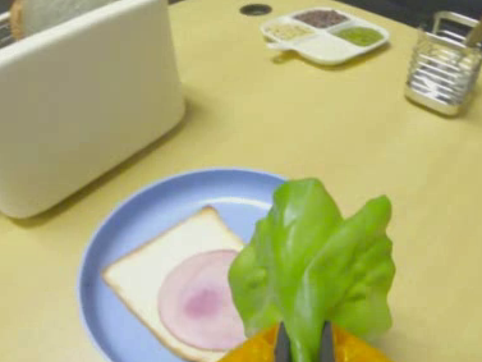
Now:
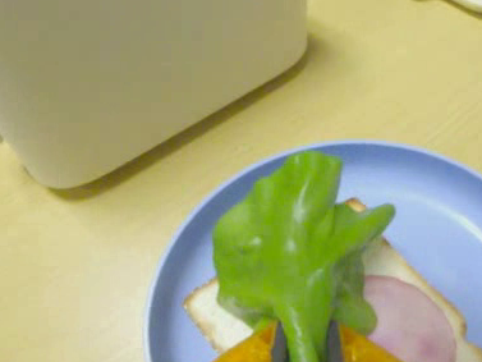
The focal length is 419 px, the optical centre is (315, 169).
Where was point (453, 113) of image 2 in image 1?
[294, 146]
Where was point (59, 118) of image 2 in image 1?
[22, 167]
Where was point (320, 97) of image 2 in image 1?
[196, 145]
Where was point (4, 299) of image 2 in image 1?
out of view
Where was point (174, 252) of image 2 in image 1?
[98, 246]
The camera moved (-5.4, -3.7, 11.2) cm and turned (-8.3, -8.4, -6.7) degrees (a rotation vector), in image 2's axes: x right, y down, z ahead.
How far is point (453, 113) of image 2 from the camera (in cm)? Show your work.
Match in image 1: (294, 146)
Lens distortion: too large to triangulate
Depth by eye ≈ 29.0 cm
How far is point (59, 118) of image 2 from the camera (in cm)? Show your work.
Match in image 1: (22, 167)
Lens distortion: too large to triangulate
Depth by eye ≈ 17.9 cm
